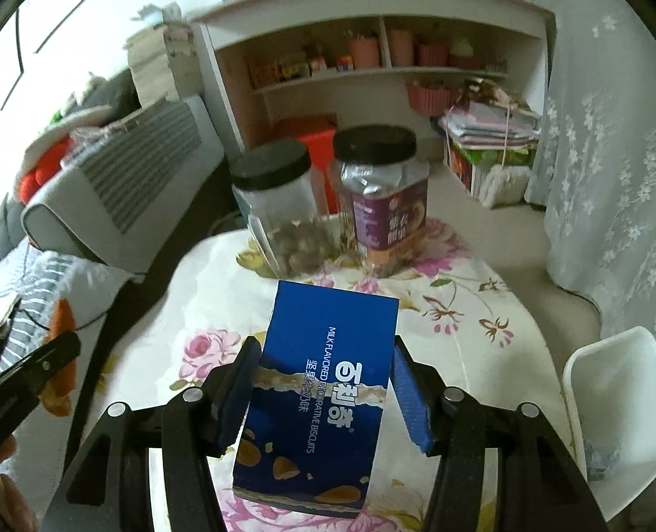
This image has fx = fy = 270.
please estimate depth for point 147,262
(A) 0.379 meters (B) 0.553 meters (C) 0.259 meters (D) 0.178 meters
(B)
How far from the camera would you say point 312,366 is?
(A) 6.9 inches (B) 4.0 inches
(B)
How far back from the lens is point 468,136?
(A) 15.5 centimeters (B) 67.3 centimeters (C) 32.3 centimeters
(B)
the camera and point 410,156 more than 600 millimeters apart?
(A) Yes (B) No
(B)
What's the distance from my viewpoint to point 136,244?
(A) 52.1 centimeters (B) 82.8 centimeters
(A)
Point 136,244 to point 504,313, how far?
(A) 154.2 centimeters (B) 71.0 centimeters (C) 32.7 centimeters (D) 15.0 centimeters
(B)
